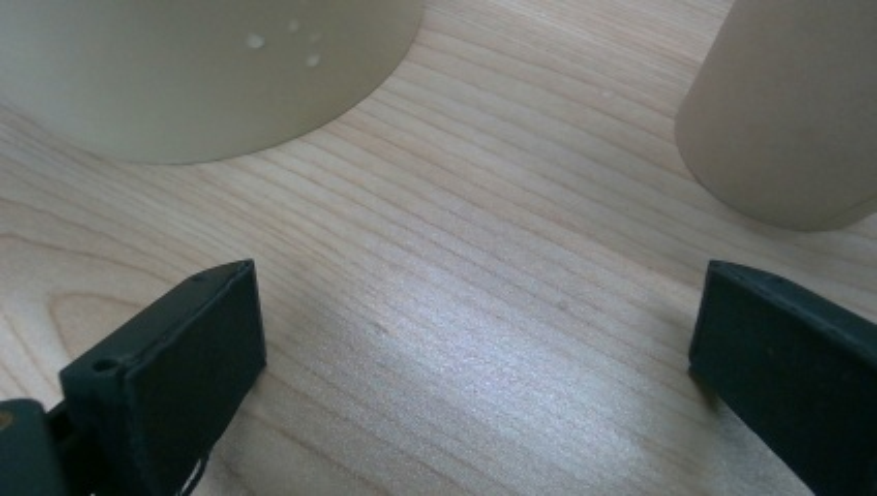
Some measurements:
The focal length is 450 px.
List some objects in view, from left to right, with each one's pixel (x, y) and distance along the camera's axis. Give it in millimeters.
1. beige cup: [154, 81]; 94 mm
2. beige cup: [778, 120]; 91 mm

